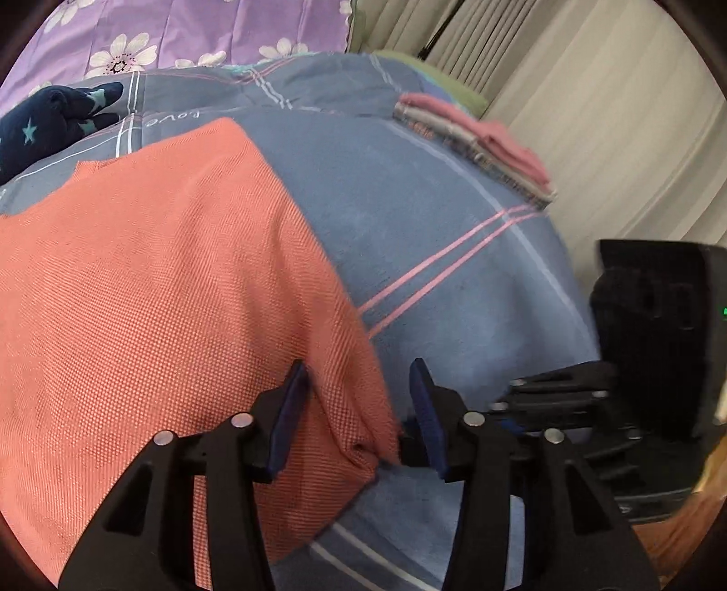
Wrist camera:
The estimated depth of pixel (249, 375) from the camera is 4 in.
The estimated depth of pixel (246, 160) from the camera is 7 in.
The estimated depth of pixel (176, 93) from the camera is 13 in.
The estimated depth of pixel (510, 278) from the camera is 9 in.
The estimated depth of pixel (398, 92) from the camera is 22 in.
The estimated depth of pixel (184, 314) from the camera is 4 in.
